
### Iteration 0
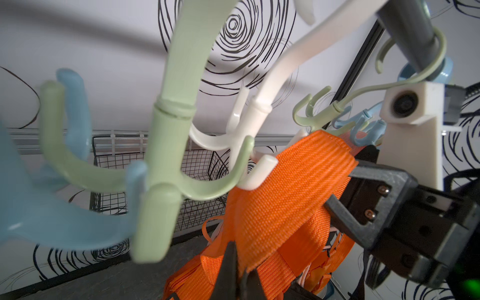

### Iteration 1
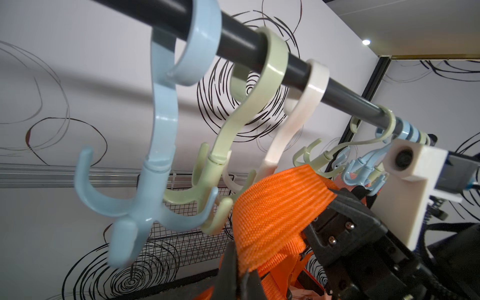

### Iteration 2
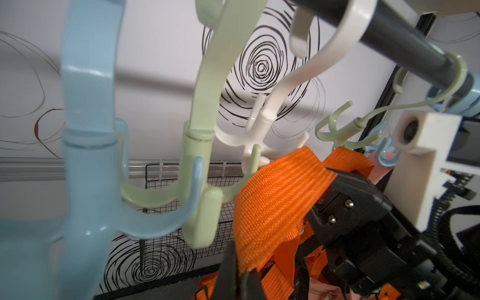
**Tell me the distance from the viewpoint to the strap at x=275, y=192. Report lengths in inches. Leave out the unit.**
3.9

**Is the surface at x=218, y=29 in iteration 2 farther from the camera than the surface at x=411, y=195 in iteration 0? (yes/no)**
No

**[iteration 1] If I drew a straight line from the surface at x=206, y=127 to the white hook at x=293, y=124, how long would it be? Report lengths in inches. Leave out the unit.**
14.3

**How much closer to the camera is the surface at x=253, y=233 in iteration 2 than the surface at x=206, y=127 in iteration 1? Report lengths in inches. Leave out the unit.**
14.8

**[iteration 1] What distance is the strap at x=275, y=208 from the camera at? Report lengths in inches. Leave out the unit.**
3.9

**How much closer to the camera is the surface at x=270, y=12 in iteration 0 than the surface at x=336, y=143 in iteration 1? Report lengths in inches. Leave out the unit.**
14.9

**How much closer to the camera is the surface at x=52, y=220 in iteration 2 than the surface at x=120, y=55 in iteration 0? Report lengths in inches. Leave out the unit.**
8.9

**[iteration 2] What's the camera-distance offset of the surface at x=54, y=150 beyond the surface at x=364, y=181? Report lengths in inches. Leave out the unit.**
7.0

